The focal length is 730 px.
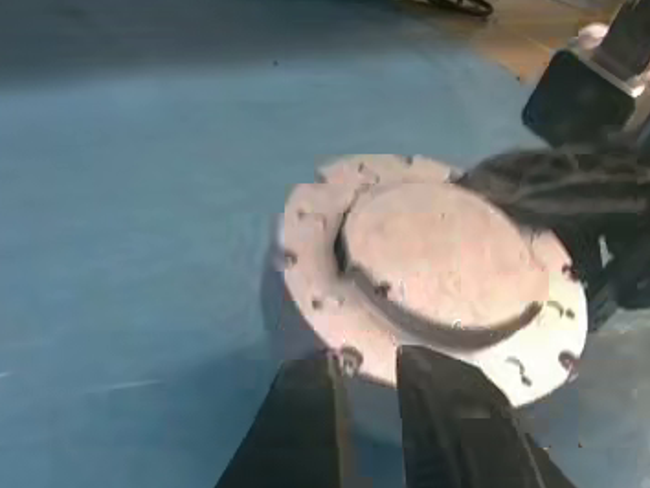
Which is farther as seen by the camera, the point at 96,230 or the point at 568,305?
the point at 96,230

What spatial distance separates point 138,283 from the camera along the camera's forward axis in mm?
315

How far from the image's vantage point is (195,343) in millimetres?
291

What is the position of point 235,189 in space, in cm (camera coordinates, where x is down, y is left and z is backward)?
(-3.0, 5.0, -40.4)

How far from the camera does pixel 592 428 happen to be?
0.309 meters

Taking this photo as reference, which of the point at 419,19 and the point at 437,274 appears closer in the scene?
the point at 437,274

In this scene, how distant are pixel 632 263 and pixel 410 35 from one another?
0.506 metres

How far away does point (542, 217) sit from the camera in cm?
23.9

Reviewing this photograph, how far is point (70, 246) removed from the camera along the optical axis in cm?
32.4

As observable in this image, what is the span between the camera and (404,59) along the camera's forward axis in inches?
25.92

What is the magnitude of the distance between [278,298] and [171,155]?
239 mm

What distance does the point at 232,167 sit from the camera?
425mm

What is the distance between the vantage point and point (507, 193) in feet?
0.784

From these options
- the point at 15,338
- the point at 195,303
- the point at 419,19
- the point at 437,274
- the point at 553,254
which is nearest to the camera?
the point at 437,274

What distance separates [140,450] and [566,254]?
161 mm

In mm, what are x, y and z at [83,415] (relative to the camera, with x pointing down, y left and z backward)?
(61, 85, -247)

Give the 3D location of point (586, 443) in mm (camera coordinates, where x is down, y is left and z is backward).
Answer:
(84, -109, -301)

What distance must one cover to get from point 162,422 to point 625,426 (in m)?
0.200

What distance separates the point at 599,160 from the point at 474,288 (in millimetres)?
95

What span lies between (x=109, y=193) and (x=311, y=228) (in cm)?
19.1

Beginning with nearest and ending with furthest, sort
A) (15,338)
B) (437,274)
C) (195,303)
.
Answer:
(437,274) < (15,338) < (195,303)

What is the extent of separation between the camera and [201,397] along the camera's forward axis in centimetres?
26.8

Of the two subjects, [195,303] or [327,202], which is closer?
[327,202]
